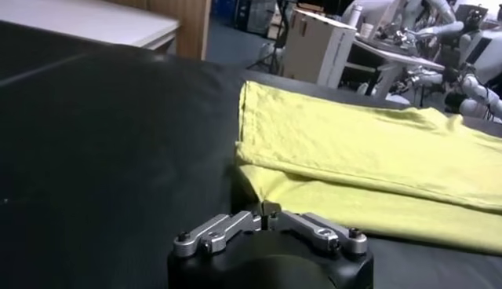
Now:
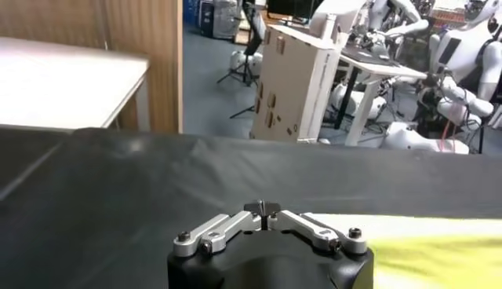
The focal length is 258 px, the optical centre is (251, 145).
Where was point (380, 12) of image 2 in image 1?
[414, 12]
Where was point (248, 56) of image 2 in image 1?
[276, 48]
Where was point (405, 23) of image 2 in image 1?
[439, 24]
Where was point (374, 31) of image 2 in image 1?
[405, 30]
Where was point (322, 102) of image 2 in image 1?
[336, 77]
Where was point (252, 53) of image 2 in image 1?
[281, 46]
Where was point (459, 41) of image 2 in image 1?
[489, 40]
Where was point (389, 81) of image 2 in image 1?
[412, 78]
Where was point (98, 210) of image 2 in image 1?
[124, 80]
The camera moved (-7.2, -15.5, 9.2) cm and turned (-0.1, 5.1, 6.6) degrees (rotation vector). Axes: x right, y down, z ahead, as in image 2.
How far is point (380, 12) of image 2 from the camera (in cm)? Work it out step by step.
In image 1: (414, 12)
Lens distortion: small
Without the rotation = (414, 12) rotated by (0.1, -5.1, -6.6) degrees = (368, 2)
Parallax in x = 368 − 380 = -12 px
Pixels from centre = 368 − 251 = 117 px
Depth = (focal length × move right − pixels from centre × move ahead) / parallax = (258 × (-7.2) − 117 × 9.2) / (-12) = (-1857.6 − 1076.4) / (-12) = -2934 / (-12) = 244.5 cm
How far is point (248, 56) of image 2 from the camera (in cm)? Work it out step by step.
In image 1: (276, 48)
Lens distortion: small
Without the rotation = (276, 48) rotated by (0.1, -5.1, -6.6) degrees = (242, 47)
Parallax in y = 47 − 56 = -9 px, too small to triangulate
Depth by eye ≈ 354.1 cm
